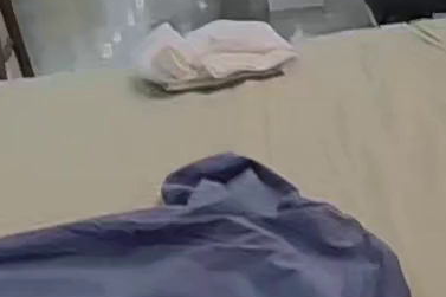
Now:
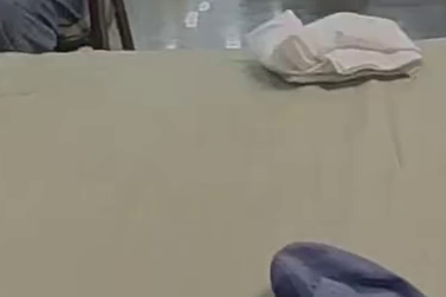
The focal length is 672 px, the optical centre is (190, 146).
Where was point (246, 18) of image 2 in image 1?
[152, 43]
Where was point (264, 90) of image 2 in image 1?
[146, 101]
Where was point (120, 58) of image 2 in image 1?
[15, 86]
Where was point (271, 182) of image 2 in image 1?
[146, 181]
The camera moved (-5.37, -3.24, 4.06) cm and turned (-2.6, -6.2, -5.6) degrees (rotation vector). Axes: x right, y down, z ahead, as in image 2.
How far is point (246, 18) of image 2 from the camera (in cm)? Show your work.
In image 1: (152, 43)
Lens distortion: small
Corrected for the turn = (152, 43) rotated by (2.6, 6.2, 5.6) degrees = (237, 12)
Disparity in x = 237 − 246 = -9 px, too small to triangulate
Depth by eye ≈ 344.6 cm
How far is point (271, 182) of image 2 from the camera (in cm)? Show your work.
In image 1: (146, 181)
Lens distortion: small
Corrected for the turn = (146, 181) rotated by (2.6, 6.2, 5.6) degrees = (217, 150)
Disparity in x = 217 − 271 = -54 px
Pixels from centre = 217 − 190 = 27 px
Depth = (focal length × move right − pixels from centre × move ahead) ÷ disparity = (672 × (-5.37) − 27 × 4.06) ÷ (-54) = (-3608.64 − 109.62) ÷ (-54) = -3718.26 ÷ (-54) = 68.9 cm
